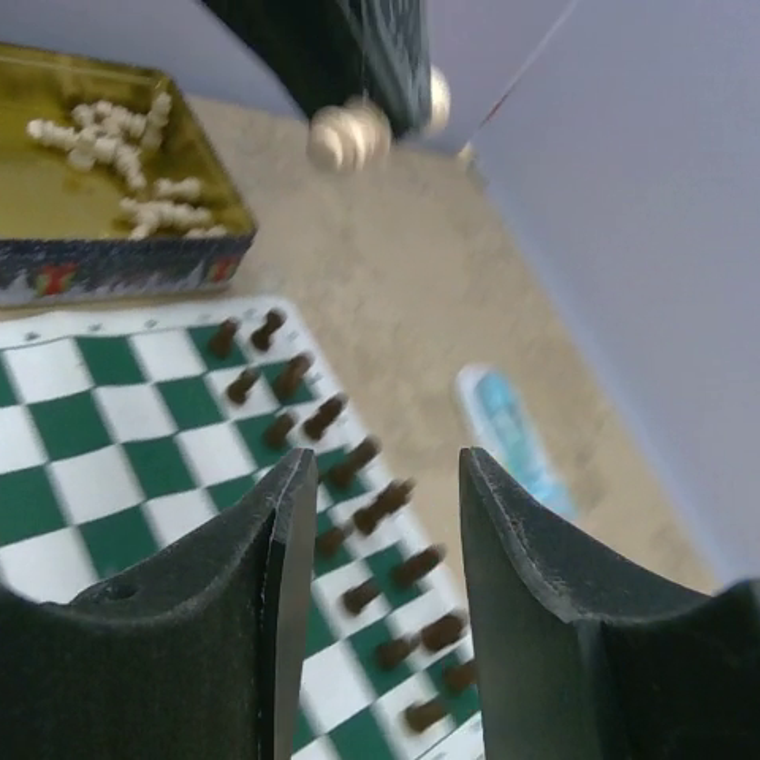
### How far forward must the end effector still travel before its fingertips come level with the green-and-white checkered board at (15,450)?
The green-and-white checkered board is 11.3 cm ahead.

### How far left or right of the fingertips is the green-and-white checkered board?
Best guess: 19.2 cm to the left.

